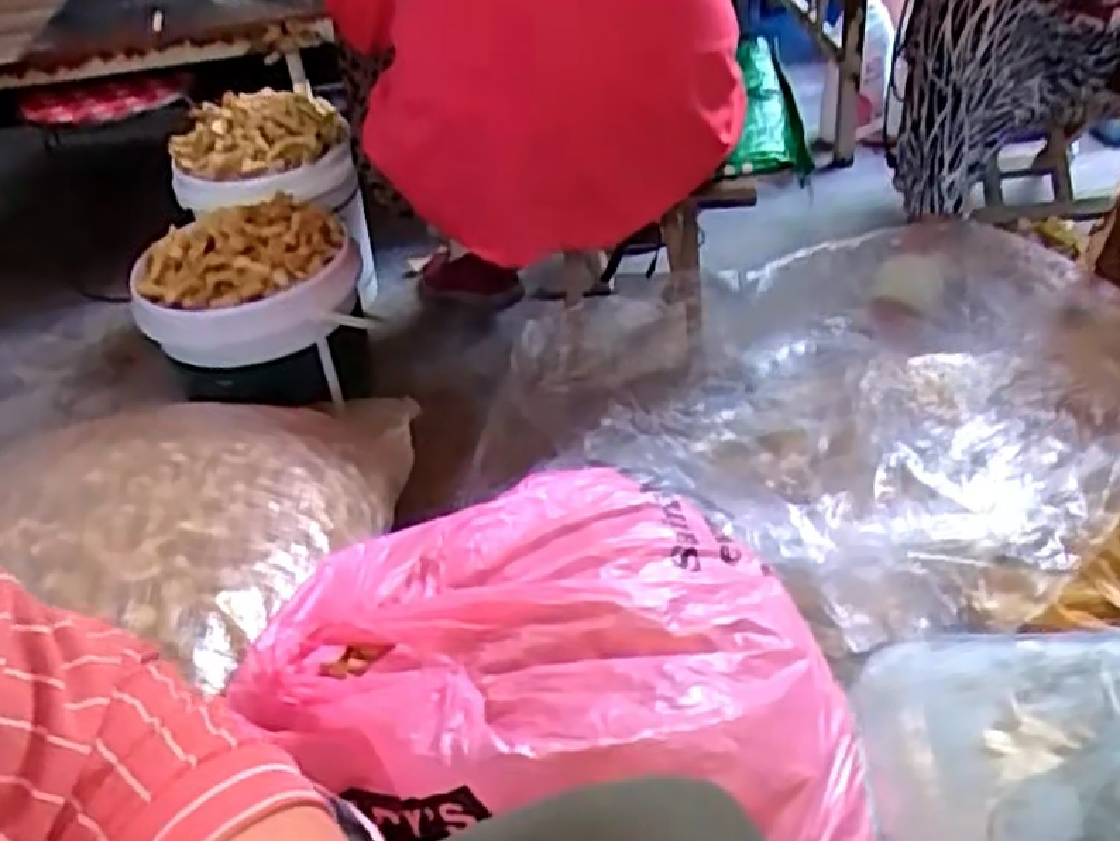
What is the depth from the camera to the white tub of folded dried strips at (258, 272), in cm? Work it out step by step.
Opposite edges: (129, 282), (357, 282)
Real size parallel to the image plane ≈ 26.7 cm
Size in the image = 357 - 129 = 228 px
Focal length ≈ 1020 px
Distance from the camera = focal length · real size / size in the image = 1020 · 26.7 / 228 = 119.4 cm
